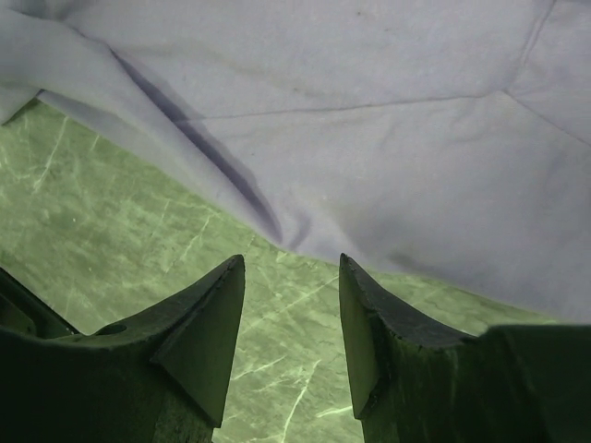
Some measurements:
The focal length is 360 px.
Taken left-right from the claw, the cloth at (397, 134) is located 5.1 centimeters to the right.
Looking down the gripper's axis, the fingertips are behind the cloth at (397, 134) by 6.4 centimeters.
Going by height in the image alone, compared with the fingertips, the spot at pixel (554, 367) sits lower.
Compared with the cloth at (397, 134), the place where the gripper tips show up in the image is lower.
